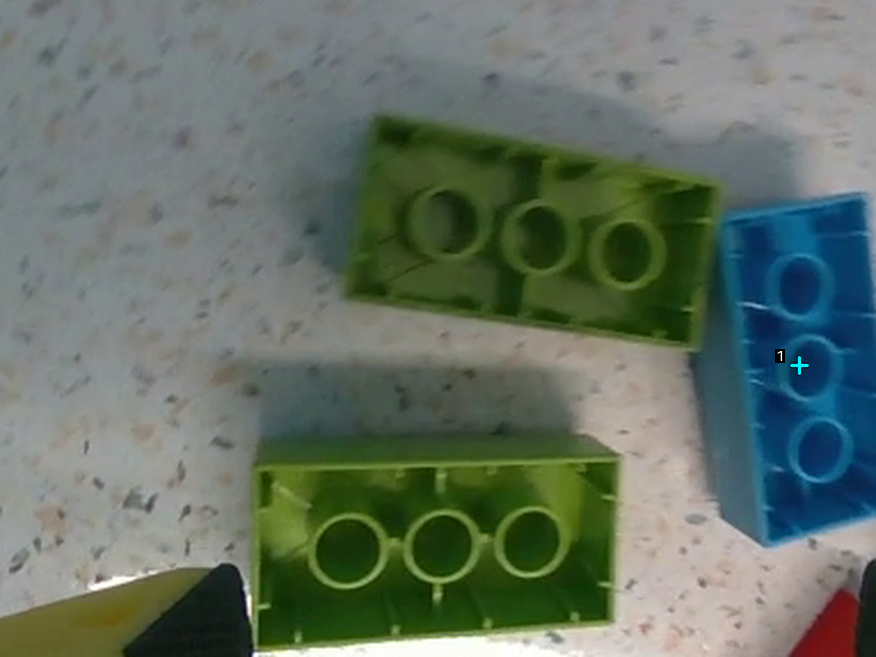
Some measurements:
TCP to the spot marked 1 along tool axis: 0.08 m
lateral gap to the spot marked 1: right by 0.05 m
